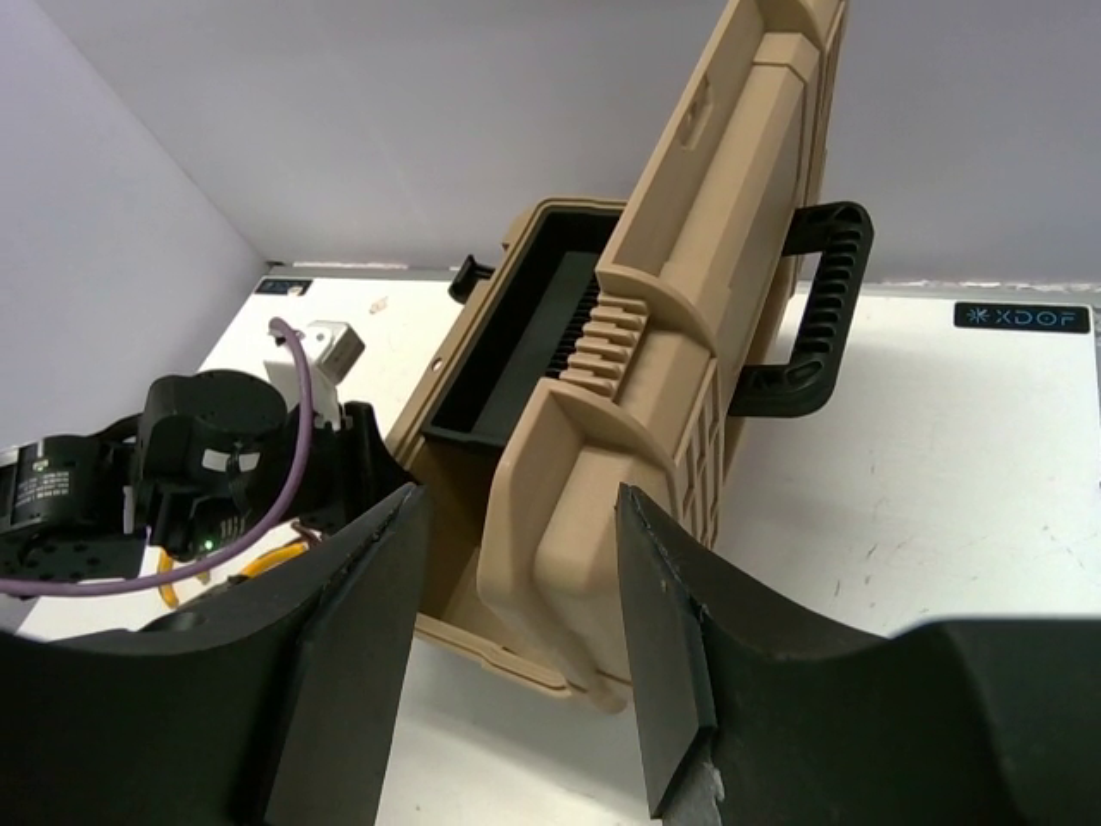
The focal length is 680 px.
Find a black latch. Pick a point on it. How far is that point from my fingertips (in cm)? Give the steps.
Where the fingertips would meet: at (522, 498), depth ≈ 14.9 cm
Black latch: at (472, 271), depth ≈ 70.2 cm
Ahead = object depth - fingertip depth = 70.2 - 14.9 = 55.3 cm
Right of the fingertips ≈ -7.6 cm
Down from the fingertips ≈ -17.5 cm
Total distance = √(ahead² + right² + down²) = √(55.3² + (-7.6)² + (-17.5)²) = 58.5 cm
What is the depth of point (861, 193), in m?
0.66
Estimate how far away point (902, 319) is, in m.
0.69
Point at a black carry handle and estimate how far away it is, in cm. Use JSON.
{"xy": [775, 391], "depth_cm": 32.8}
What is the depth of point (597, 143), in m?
0.72
